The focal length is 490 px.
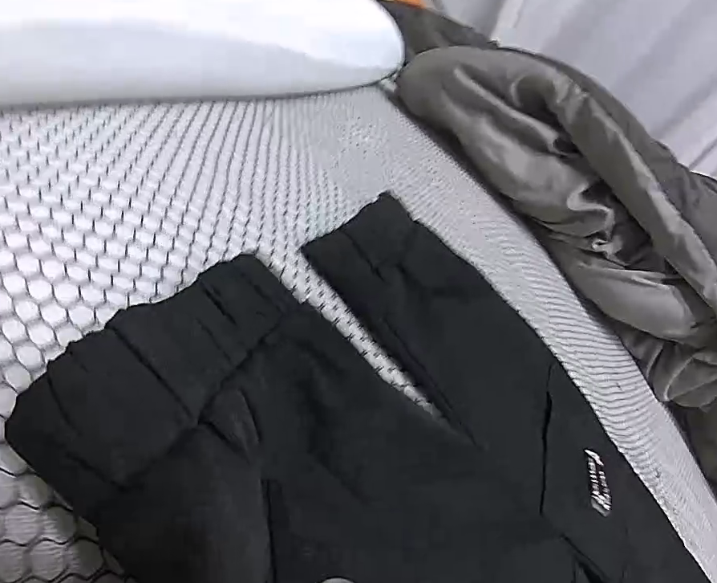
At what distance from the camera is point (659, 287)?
0.68 m

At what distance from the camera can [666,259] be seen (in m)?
0.68

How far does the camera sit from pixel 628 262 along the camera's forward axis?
72.1 cm

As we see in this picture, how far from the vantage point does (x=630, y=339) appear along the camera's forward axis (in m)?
0.73

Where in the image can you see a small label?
(599,483)

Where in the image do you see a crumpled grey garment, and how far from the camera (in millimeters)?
(667,279), 683 millimeters

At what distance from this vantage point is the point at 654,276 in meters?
0.69
